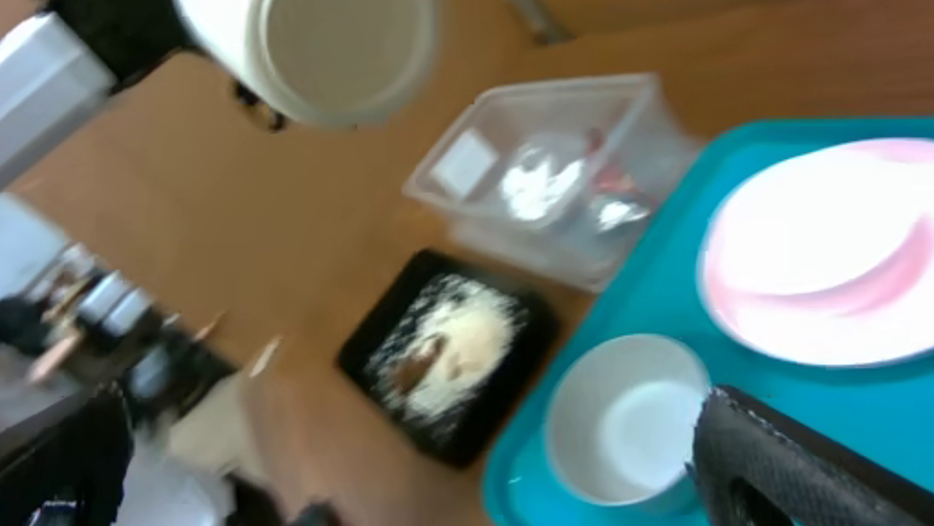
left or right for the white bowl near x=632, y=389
right
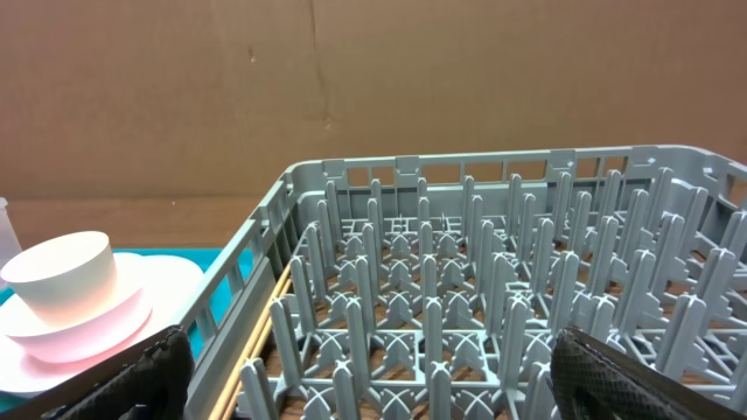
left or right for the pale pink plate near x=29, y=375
left
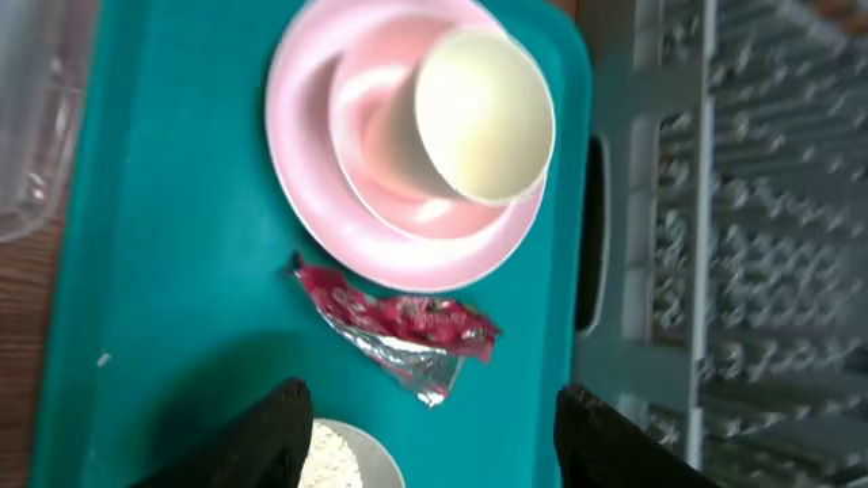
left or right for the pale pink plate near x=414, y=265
left
